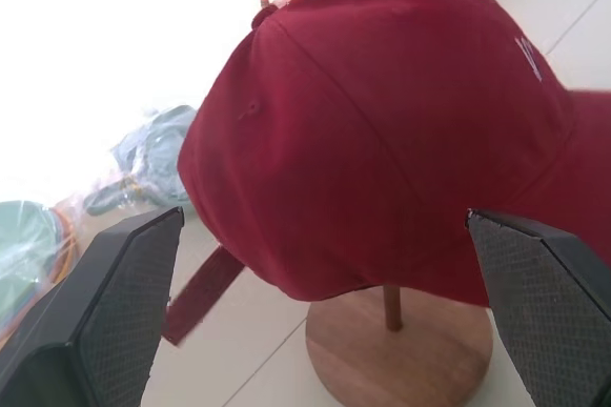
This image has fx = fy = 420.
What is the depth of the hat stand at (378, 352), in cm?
29.1
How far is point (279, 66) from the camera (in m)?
0.141
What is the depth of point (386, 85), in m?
0.125
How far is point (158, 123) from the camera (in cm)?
51.1
